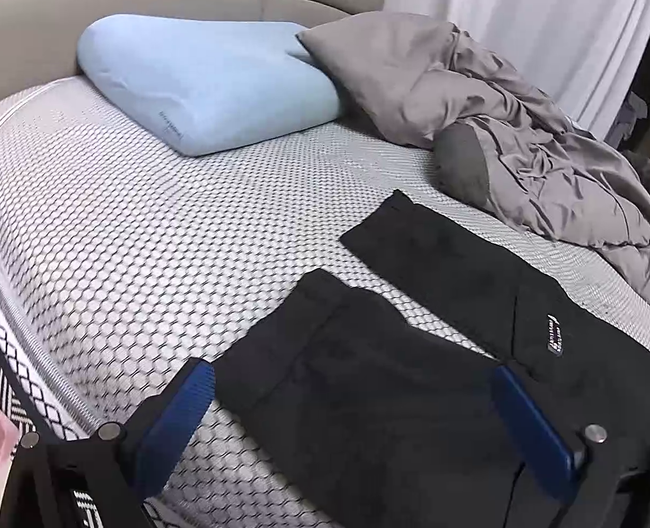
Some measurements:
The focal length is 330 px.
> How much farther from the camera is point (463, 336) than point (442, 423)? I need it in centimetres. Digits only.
9.9
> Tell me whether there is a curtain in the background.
Yes, a white one.
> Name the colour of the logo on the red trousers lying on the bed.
The garment lying on the bed is black, not red, and its small logo is whitish.
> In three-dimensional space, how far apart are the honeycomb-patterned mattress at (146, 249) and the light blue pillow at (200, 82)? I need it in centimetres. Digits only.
30.5
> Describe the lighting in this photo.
The scene is evenly and fairly brightly lit, with only soft shadows.
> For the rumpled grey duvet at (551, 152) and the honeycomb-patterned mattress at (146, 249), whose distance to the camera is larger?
rumpled grey duvet
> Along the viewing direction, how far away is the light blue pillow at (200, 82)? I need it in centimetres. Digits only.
43.6
